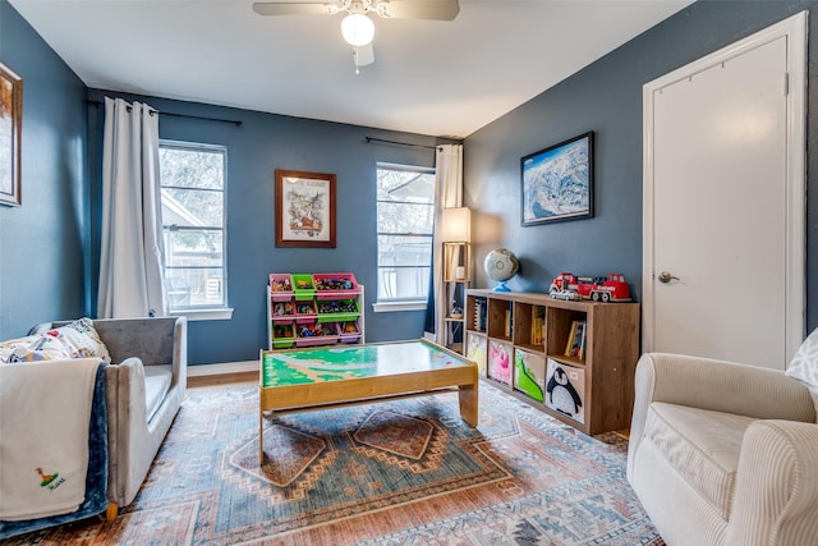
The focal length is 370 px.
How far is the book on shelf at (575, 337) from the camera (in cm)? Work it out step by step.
Endpoints: (579, 320), (573, 358)
Real size: about 26.9 cm
Size in the image = sqrt((579 - 573)^2 + (358 - 320)^2) = 38 px
Depth = focal length * real size / size in the image = 370 * 26.9 / 38 = 261.9 cm
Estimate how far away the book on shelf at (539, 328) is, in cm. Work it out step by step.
Endpoints: (538, 305), (538, 346)
Real size: about 31.9 cm
Size in the image = 346 - 305 = 41 px
Depth = focal length * real size / size in the image = 370 * 31.9 / 41 = 287.9 cm
